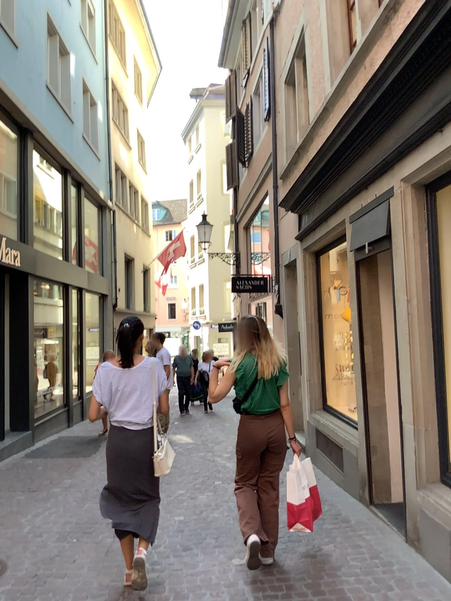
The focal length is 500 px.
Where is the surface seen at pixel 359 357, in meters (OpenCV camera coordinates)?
(1.19, 0.52, 4.49)

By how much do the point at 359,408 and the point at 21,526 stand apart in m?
3.07

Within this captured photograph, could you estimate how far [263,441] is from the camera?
331 cm

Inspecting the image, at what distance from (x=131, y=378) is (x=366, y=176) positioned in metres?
2.35

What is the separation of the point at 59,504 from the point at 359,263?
356 cm

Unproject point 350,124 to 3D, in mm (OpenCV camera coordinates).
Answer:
(955, -1348, 3871)

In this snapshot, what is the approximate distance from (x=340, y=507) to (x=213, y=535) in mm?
1235

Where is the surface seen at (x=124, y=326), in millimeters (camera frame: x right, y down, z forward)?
(-616, 167, 3027)

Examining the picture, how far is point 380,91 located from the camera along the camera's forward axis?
133 inches

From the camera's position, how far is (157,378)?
3133 mm

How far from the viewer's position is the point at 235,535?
3.81 meters

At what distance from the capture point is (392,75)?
10.4 ft

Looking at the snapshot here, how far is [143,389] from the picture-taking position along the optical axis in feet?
10.2

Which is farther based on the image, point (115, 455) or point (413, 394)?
point (413, 394)

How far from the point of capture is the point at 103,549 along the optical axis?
3631mm

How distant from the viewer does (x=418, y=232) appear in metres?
3.37

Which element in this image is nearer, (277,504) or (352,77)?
(277,504)

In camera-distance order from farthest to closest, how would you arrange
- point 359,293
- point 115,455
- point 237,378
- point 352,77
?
1. point 359,293
2. point 352,77
3. point 237,378
4. point 115,455

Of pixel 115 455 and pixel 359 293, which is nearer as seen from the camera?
pixel 115 455

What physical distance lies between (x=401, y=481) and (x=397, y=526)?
337 millimetres

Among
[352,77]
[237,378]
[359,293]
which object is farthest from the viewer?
[359,293]

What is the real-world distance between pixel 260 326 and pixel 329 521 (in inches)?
74.2

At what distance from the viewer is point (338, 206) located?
485 cm
